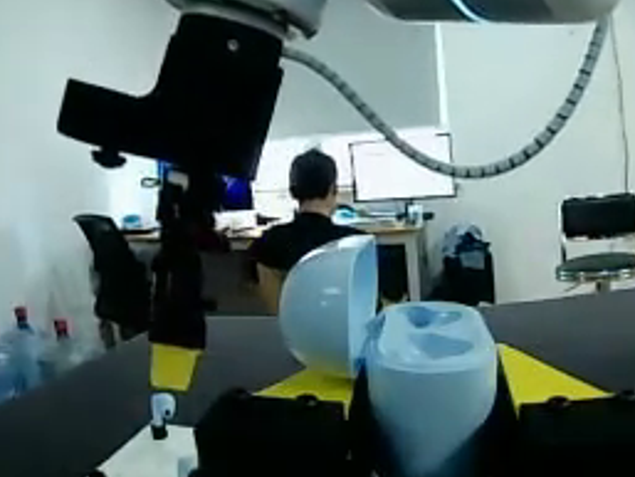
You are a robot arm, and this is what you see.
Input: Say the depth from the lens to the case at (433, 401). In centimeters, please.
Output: 8.9 centimeters
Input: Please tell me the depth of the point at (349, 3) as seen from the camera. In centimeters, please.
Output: 285.8 centimeters
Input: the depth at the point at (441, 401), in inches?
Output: 3.5 inches
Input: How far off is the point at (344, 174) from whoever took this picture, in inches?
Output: 113.8 inches
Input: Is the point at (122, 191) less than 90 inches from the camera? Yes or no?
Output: no
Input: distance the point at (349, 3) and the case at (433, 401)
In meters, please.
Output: 3.110 meters
